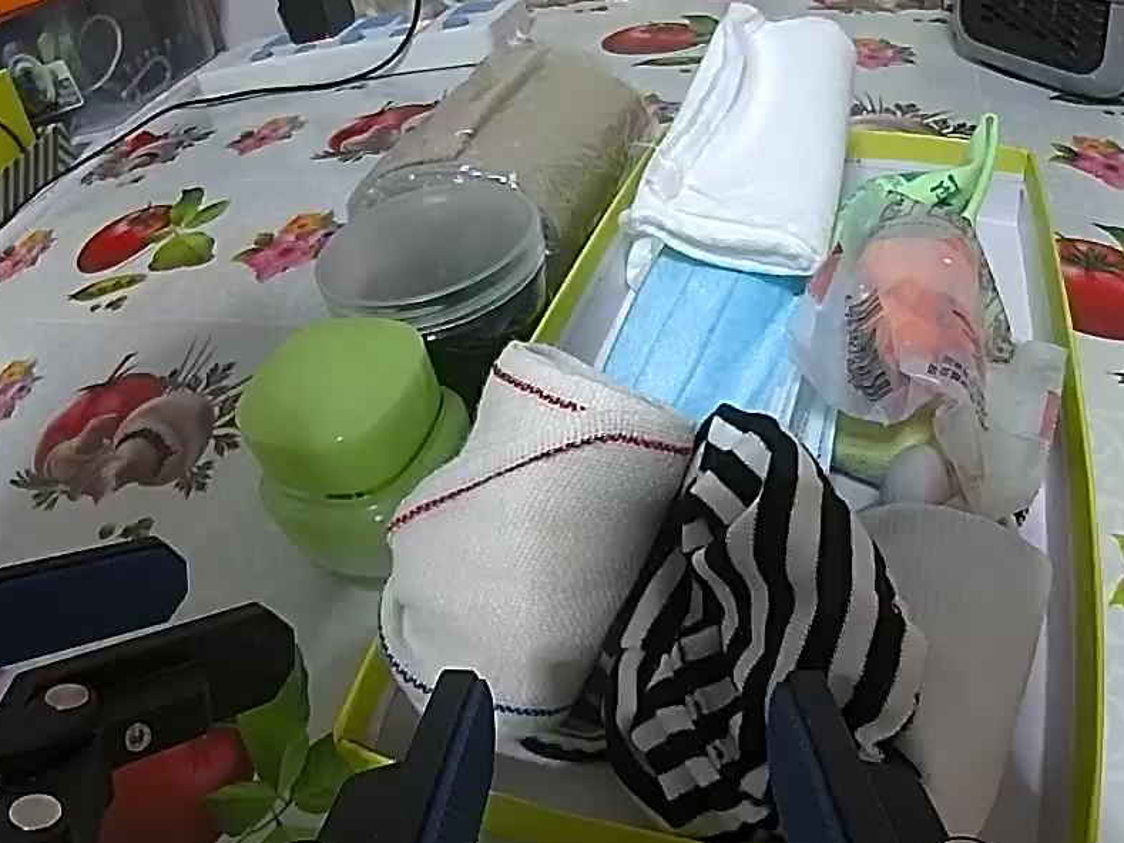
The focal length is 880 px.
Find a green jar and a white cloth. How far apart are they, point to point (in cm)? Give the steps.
Green jar: at (346, 416), depth ≈ 19.9 cm
White cloth: at (742, 185), depth ≈ 21.0 cm
Offset across the image ≈ 11.2 cm
Depth offset = 21.0 − 19.9 = 1.1 cm
Total distance = √(offset across the image² + depth offset²) = √(11.2² + 1.1²) = 11.3 cm
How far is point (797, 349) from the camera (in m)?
0.196
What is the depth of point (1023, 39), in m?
0.412
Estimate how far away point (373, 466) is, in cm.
20.2
